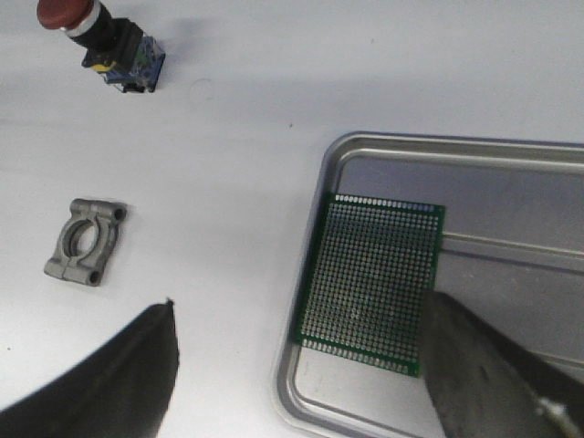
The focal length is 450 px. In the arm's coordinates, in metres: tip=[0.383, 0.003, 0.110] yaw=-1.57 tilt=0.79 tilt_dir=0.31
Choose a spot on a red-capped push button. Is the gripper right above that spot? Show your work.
Red-capped push button: at (56, 14)
Going straight down, the gripper lands at: (367, 356)
Error right in the picture ≈ -0.152 m
Error up in the picture ≈ 0.191 m
Picture right, in the arm's axes = (cos(yaw), sin(yaw)) = (cos(-1.57), sin(-1.57)) = (0.001, -1.000)
Picture up, in the arm's axes = (-sin(yaw), cos(yaw)) = (1.000, 0.001)
Move = error right × picture right + error up × picture up = -0.152 × (0.001, -1.000) + 0.191 × (1.000, 0.001) = (0.191, 0.152) m
Target = tip + move = (0.383, 0.003) + (0.191, 0.152) = (0.574, 0.155) m
Distance to move = √(0.191² + 0.152²) = 0.244 m
Lined up (within 0.02 m)? 0.244 ≥ 0.02, so no
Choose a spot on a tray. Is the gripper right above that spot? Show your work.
Tray: at (512, 195)
Going straight down, the gripper lands at: (367, 356)
Error right in the picture ≈ 0.074 m
Error up in the picture ≈ 0.069 m
Picture right, in the arm's axes = (cos(yaw), sin(yaw)) = (cos(-1.57), sin(-1.57)) = (0.001, -1.000)
Picture up, in the arm's axes = (-sin(yaw), cos(yaw)) = (1.000, 0.001)
Move = error right × picture right + error up × picture up = 0.074 × (0.001, -1.000) + 0.069 × (1.000, 0.001) = (0.069, -0.074) m
Target = tip + move = (0.383, 0.003) + (0.069, -0.074) = (0.452, -0.071) m
Distance to move = √(0.069² + (-0.074)²) = 0.101 m
Lined up (within 0.02 m)? 0.101 ≥ 0.02, so no
